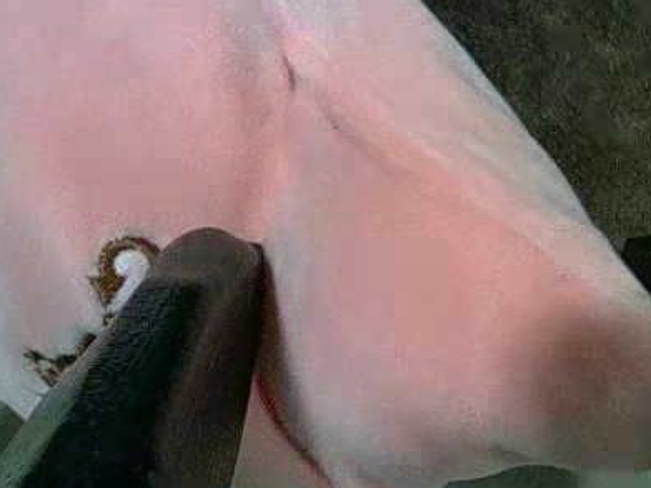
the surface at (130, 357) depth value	7cm
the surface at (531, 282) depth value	7cm
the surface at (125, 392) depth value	7cm
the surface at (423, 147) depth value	8cm
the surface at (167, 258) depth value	9cm
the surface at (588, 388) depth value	6cm
